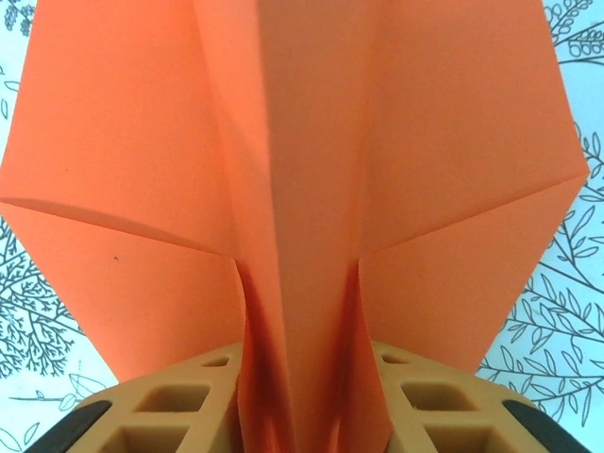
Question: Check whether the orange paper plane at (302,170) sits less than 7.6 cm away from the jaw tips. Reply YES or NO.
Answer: YES

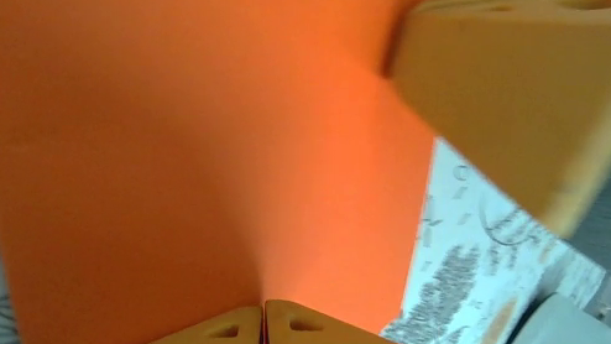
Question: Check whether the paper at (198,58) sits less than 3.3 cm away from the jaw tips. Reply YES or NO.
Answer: NO

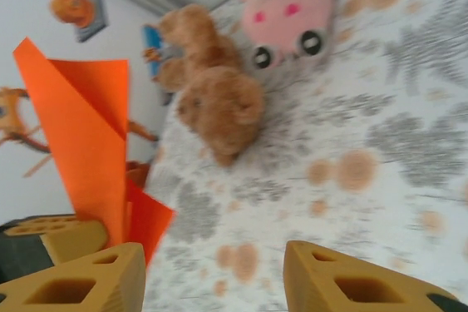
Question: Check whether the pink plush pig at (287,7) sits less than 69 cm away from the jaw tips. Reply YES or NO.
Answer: YES

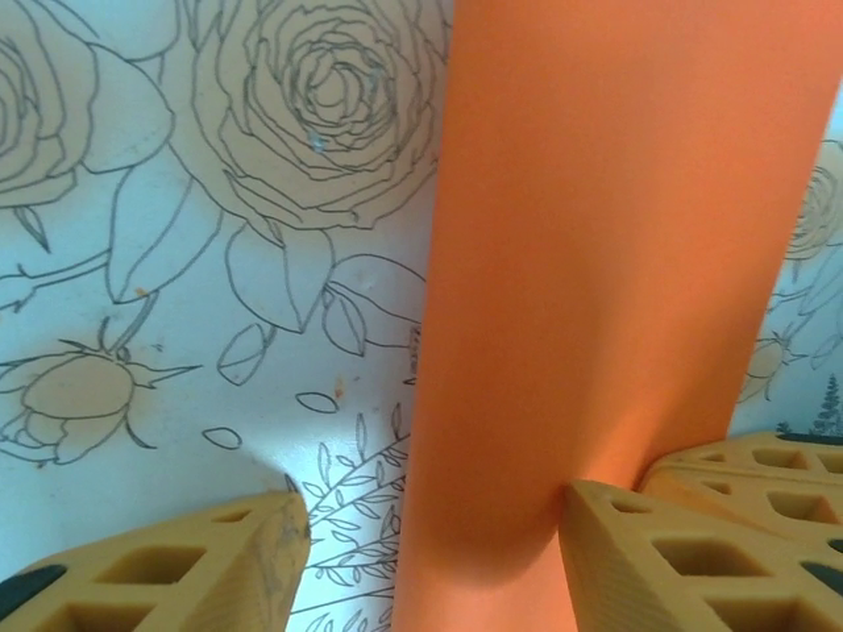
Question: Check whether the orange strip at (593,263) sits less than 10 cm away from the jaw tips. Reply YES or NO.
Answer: YES

